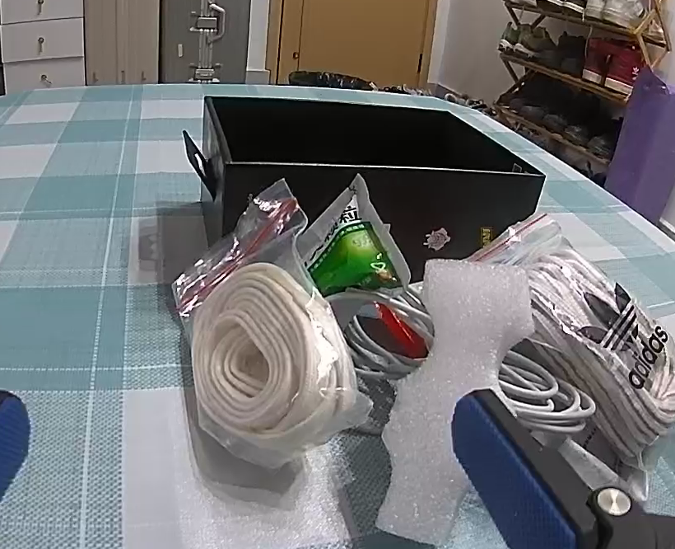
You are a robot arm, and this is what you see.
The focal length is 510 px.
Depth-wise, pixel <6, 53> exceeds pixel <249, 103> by 117 cm.
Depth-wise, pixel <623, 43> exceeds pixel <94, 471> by 113 cm.
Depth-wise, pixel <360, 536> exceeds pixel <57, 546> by 3 cm.
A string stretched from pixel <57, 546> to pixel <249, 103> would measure 26 cm.
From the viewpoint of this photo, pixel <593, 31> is 138 cm away.
